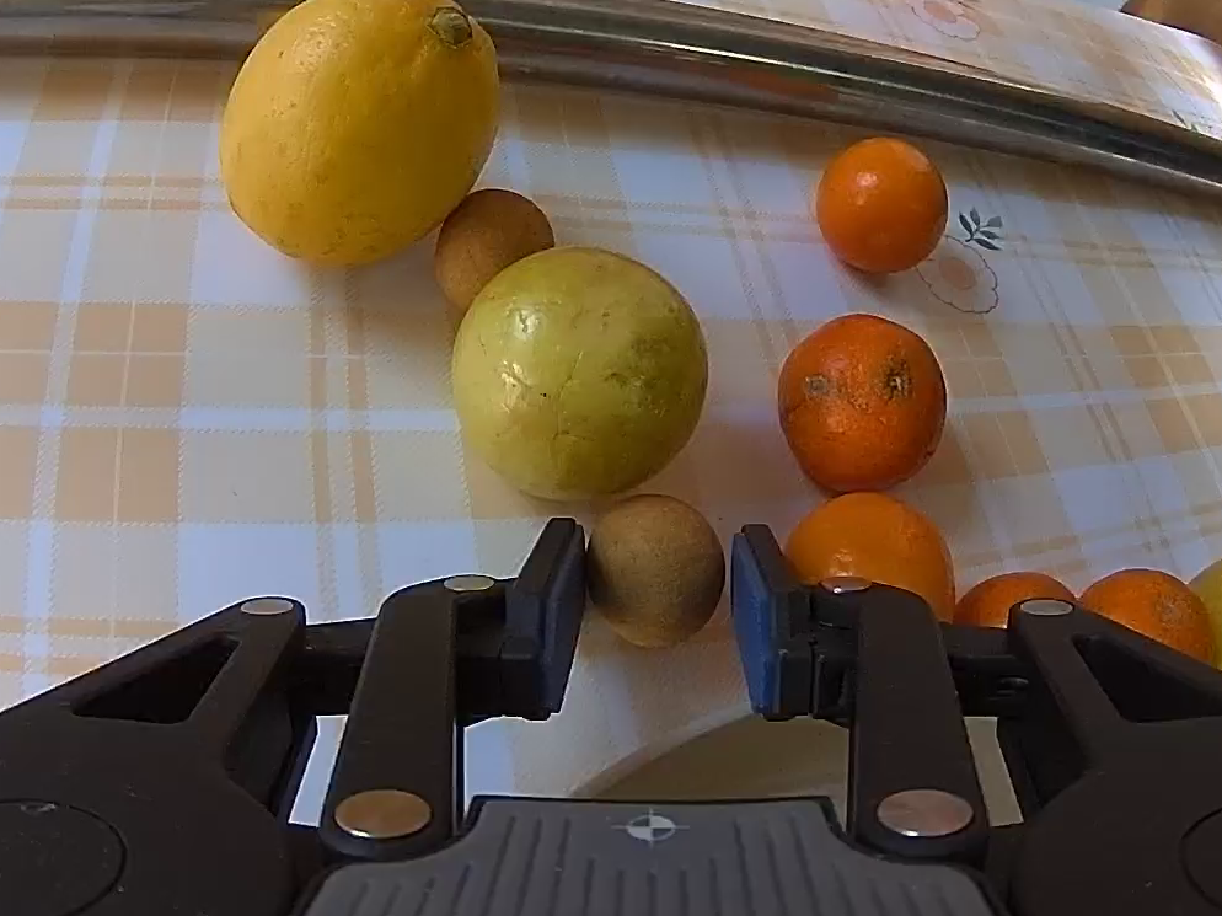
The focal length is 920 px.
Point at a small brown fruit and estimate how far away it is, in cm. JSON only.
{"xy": [653, 550], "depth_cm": 14.1}
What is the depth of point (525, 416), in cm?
15.6
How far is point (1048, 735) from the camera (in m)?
0.075
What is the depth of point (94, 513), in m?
0.145
